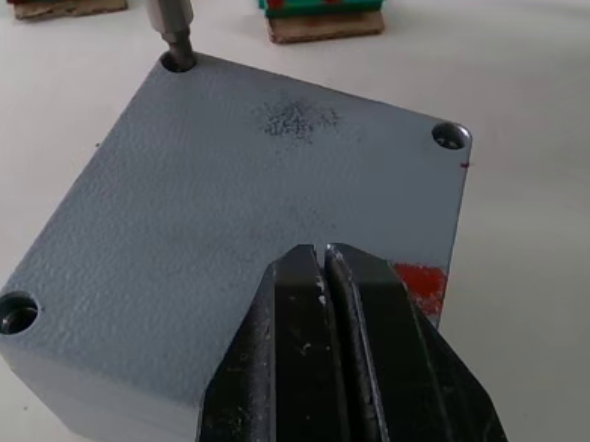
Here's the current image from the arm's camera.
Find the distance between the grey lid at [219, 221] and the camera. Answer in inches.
4.4

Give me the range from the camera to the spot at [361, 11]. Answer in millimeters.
227

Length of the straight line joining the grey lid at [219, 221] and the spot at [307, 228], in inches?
0.7

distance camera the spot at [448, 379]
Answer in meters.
0.067

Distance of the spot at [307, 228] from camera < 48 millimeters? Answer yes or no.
No.

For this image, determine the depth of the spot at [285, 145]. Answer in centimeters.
12.3

